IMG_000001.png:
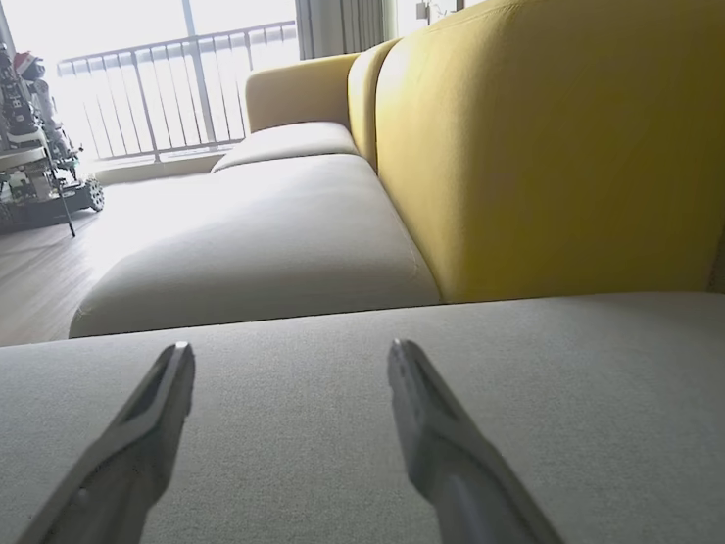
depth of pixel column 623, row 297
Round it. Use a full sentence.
Looking through the camera, pixel column 623, row 297 is about 53 cm away.

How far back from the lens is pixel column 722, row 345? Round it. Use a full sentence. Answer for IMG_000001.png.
The camera sees pixel column 722, row 345 at a depth of 42 cm.

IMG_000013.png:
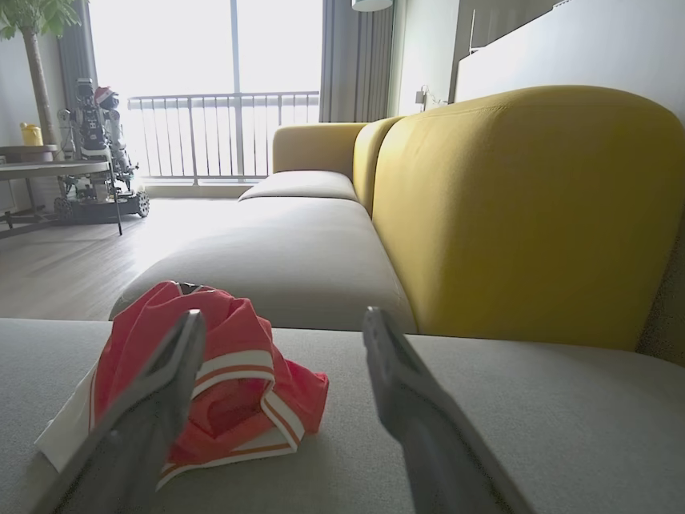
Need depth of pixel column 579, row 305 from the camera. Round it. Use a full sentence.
The z-distance from the camera to pixel column 579, row 305 is 61 cm.

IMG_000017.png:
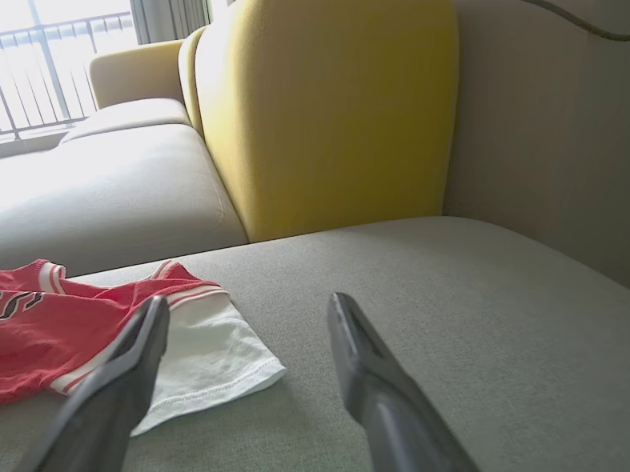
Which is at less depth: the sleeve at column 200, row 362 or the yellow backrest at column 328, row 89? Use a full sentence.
Looking at the sleeve at column 200, row 362 and the yellow backrest at column 328, row 89, the camera sits closer to the sleeve.

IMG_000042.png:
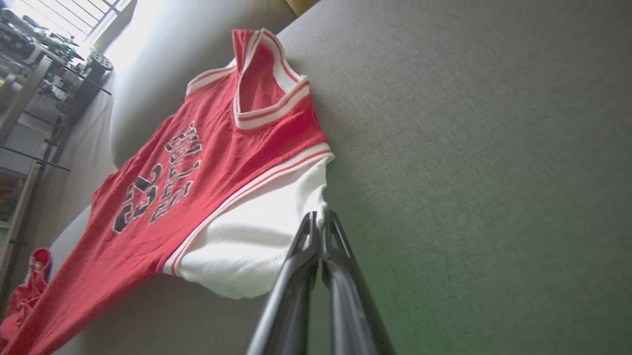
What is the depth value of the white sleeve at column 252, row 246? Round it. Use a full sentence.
By my estimate, the white sleeve at column 252, row 246 is 16 cm from the camera.

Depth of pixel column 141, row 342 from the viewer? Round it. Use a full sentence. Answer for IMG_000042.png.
The camera is separated from pixel column 141, row 342 by 24 cm.

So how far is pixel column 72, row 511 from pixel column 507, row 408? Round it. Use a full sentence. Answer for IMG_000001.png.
In the real scene, pixel column 72, row 511 and pixel column 507, row 408 are separated by 33 cm, point to point.

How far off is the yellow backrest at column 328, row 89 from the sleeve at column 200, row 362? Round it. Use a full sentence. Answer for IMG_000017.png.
Measured in 3D, the distance from the sleeve at column 200, row 362 to the yellow backrest at column 328, row 89 is 40 cm.

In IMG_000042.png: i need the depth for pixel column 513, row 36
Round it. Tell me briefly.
The camera depth at pixel column 513, row 36 is 19 cm.

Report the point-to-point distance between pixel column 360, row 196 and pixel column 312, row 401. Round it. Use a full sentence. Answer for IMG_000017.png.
The vector from pixel column 360, row 196 to pixel column 312, row 401 has a length of 40 cm.

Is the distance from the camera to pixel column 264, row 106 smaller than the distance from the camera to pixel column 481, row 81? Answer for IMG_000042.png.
no

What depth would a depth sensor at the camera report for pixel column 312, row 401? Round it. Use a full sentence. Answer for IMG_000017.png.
Pixel column 312, row 401 appears at a camera distance of 25 cm.

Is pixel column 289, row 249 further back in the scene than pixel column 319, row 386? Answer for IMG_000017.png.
yes

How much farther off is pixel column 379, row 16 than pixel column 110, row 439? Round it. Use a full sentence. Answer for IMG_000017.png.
Measured from the camera, pixel column 379, row 16 sits behind pixel column 110, row 439 by 45 cm.

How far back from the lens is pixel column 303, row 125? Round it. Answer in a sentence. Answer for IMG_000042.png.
The distance between the camera and pixel column 303, row 125 comes out to 22 cm.

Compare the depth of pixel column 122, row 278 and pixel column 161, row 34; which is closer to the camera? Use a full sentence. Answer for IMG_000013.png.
Of the two, pixel column 122, row 278 and pixel column 161, row 34, the one nearest the camera is pixel column 122, row 278.

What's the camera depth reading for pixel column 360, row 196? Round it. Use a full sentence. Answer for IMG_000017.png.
Looking through the camera, pixel column 360, row 196 is about 60 cm away.

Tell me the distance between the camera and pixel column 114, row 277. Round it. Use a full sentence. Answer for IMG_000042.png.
The photo places pixel column 114, row 277 at a depth of 26 cm.

